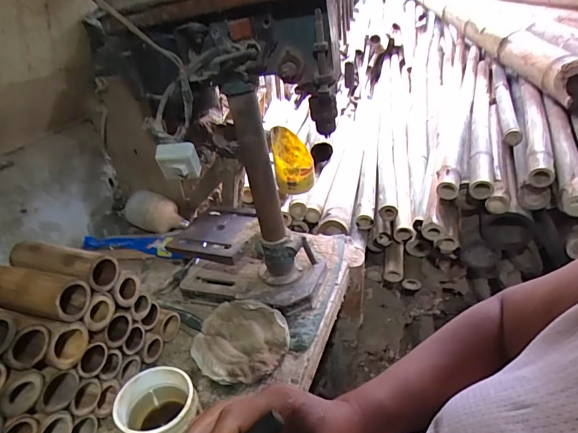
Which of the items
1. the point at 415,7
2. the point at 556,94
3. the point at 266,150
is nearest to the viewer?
the point at 266,150

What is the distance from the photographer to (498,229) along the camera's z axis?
92.3 centimetres

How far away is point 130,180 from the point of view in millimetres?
1077

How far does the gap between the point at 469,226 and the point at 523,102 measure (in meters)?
0.393

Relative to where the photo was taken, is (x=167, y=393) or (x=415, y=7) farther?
(x=415, y=7)

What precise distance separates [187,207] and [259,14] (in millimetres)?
686

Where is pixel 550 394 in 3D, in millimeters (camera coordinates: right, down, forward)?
(158, 108, 239)

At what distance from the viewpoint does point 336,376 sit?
3.465 feet

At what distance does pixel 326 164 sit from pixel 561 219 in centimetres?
65.7

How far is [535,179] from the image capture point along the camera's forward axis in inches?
31.35

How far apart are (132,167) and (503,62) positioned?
1.188 m

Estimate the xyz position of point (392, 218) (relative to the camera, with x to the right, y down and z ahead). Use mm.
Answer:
(265, 4, 1004)

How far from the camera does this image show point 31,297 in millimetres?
507

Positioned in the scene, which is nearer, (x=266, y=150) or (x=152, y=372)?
(x=152, y=372)

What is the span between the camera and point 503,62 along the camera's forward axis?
1.270 metres

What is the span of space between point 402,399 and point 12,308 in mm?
503

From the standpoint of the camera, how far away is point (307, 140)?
4.875ft

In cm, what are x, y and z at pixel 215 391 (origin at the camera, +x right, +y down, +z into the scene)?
(-11.6, 27.8, 62.5)

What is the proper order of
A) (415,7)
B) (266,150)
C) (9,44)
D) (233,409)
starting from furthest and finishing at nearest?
1. (415,7)
2. (9,44)
3. (266,150)
4. (233,409)

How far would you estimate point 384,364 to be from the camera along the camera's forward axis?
3.912ft

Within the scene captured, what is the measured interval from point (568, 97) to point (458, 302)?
62.1 centimetres

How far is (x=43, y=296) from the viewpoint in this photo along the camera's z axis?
499mm

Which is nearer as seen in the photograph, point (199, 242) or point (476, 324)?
point (476, 324)
